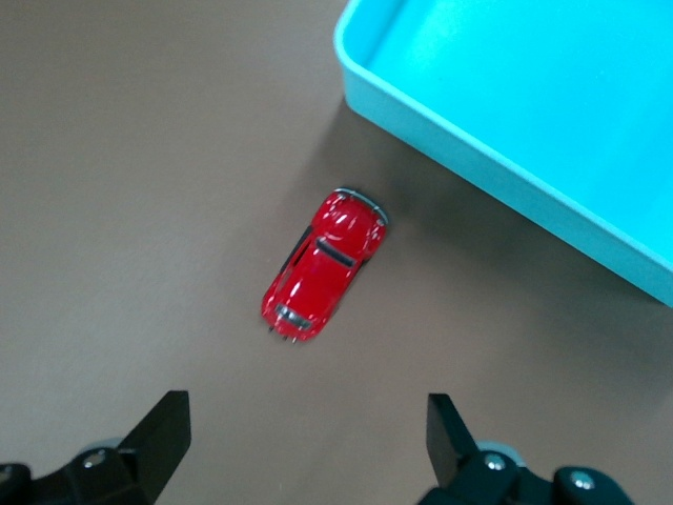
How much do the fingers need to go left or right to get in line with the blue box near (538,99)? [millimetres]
right 156 mm
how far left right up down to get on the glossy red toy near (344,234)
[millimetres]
right 15 mm, up 60 mm
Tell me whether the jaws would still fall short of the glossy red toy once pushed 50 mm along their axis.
yes
